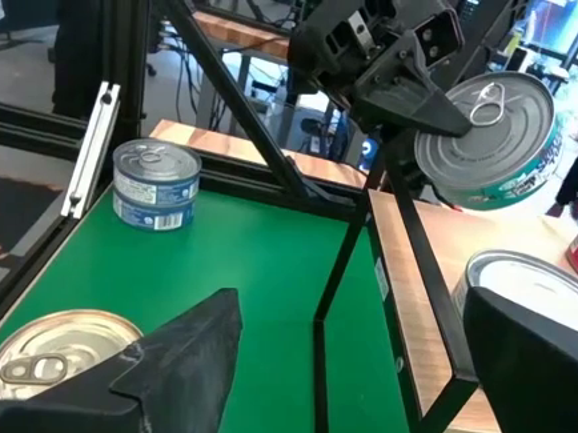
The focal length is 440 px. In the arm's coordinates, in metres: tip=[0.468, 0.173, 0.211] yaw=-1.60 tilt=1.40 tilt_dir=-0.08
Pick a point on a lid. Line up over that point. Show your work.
Lid: at (500, 141)
Where the gripper would land: below the image
Gap right in the image ≈ 0.097 m
Gap up in the image ≈ 0.167 m
Image right, in the arm's axes = (cos(yaw), sin(yaw)) = (cos(-1.60), sin(-1.60)) = (-0.029, -1.000)
Image up, in the arm's axes = (-sin(yaw), cos(yaw)) = (1.000, -0.029)
Move = gap right × image right + gap up × image up = 0.097 × (-0.029, -1.000) + 0.167 × (1.000, -0.029) = (0.164, -0.102) m
Target = tip + move = (0.468, 0.173) + (0.164, -0.102) = (0.632, 0.071) m
Length of the move = √(0.164² + (-0.102)²) = 0.193 m
Lined up already (within 0.02 m)? 0.193 ≥ 0.02, so no
